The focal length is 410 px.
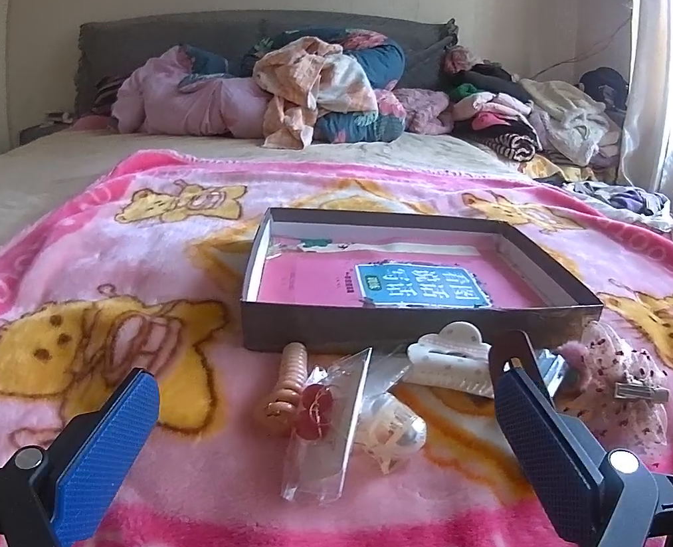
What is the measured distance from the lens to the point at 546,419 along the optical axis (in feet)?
0.266

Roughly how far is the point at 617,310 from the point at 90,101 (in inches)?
96.96

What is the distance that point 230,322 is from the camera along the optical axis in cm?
31.6

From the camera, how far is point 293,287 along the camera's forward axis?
379 millimetres

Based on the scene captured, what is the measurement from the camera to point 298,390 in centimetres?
23.1

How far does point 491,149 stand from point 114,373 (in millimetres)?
1756

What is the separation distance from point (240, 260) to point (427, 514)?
31.6 cm

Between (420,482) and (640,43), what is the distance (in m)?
2.180

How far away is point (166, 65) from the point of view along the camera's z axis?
5.609 ft

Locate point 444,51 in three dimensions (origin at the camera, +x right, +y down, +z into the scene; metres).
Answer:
(0.602, -1.214, 1.966)

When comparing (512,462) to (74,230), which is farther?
(74,230)

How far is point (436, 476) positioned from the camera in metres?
0.203

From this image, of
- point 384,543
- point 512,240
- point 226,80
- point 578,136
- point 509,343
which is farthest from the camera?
point 578,136

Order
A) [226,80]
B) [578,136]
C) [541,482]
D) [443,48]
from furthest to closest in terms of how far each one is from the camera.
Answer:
[443,48], [578,136], [226,80], [541,482]

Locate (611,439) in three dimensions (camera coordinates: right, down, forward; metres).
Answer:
(0.180, 0.109, 0.207)

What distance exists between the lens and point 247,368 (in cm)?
26.7

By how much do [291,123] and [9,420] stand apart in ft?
3.807

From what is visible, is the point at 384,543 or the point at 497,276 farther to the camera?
the point at 497,276

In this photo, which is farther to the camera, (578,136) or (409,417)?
(578,136)

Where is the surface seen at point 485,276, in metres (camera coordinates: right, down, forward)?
(0.164, 0.003, 0.429)

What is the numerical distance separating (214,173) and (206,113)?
723 mm

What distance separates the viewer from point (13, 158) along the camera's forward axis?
3.411 feet

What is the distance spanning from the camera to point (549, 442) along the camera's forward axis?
76 millimetres
